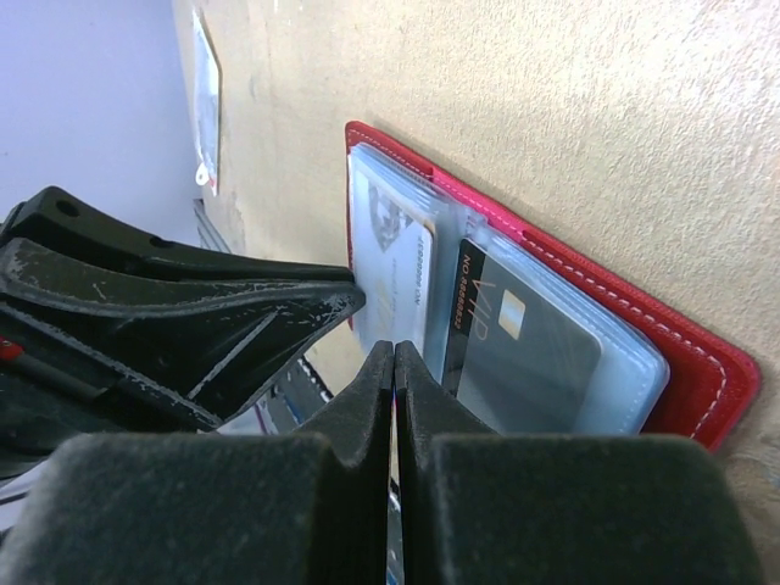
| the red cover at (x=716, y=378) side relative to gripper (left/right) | right |
